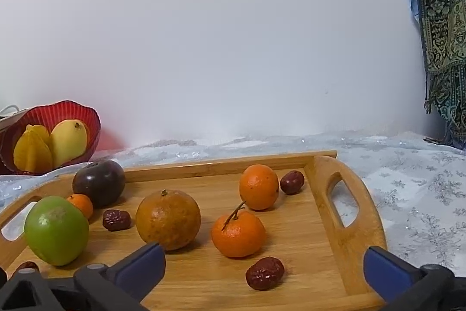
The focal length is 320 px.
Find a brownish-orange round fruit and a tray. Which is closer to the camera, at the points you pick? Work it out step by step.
Brownish-orange round fruit: pixel (169, 219), depth: about 23.3 cm
Tray: pixel (203, 293), depth: about 20.6 cm
Compare the depths: 20.6 < 23.3
Closer to the camera: tray
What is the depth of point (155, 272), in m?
0.116
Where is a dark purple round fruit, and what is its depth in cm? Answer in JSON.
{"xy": [99, 180], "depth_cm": 32.0}
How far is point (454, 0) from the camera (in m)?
0.518
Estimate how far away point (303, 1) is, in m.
0.600
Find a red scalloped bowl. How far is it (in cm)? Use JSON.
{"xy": [46, 115], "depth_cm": 59.0}
